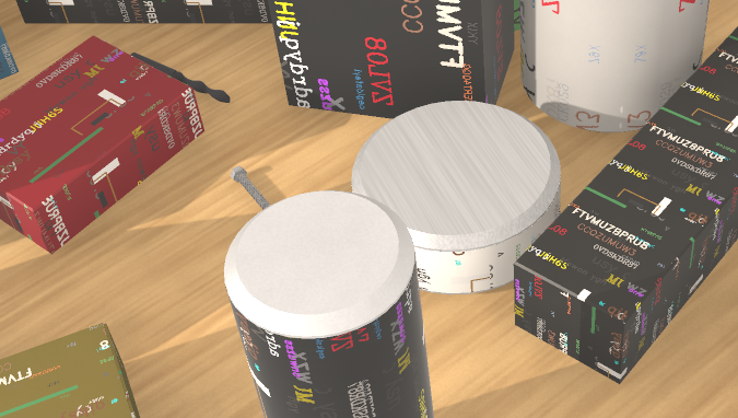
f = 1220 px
> Check if point (x=69, y=59) is closer to camera than the can at (x=464, y=189). Return JSON.
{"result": false}
> Range to point (x=178, y=78)? (Unit: cm) Return JSON.
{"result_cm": 59.5}
> Estimate how far from the lens point (x=3, y=169) is. (Unit: cm) Return JSON.
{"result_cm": 52.6}
> What's the distance to point (x=643, y=341) from the camera position? (Unit: cm) Return JSON.
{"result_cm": 45.1}
> Would point (x=525, y=279) be more than 90 centimeters from the camera in this shot? Return JSON.
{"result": false}
